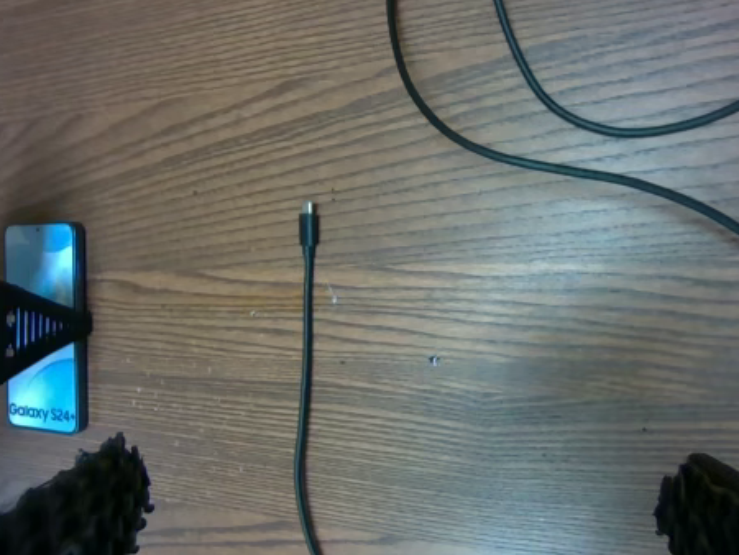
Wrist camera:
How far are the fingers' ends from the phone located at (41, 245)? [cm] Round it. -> 41 centimeters.
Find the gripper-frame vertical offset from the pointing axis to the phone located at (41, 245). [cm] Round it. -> Down: 7 centimeters.
